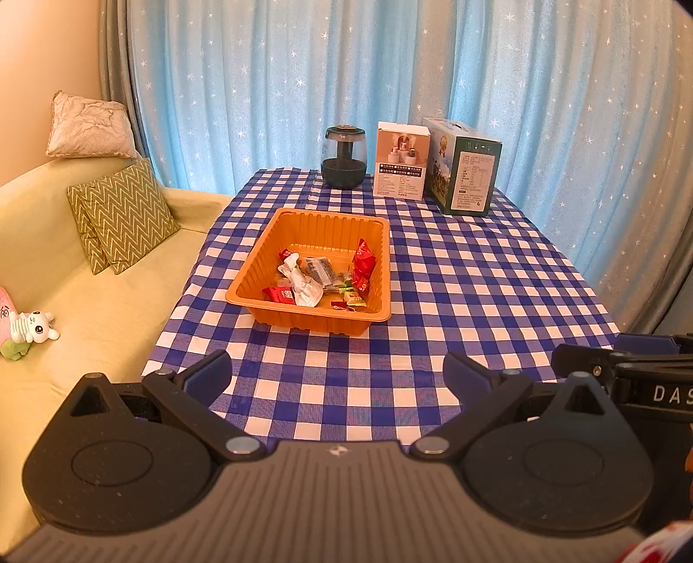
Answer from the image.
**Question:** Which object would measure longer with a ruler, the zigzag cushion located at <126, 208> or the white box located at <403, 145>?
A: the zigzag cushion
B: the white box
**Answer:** A

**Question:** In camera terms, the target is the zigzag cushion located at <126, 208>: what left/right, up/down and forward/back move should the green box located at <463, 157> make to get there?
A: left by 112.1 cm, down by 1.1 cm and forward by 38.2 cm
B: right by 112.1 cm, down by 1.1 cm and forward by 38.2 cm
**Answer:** A

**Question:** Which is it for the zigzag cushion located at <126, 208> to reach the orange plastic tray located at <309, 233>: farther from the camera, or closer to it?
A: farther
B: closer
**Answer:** B

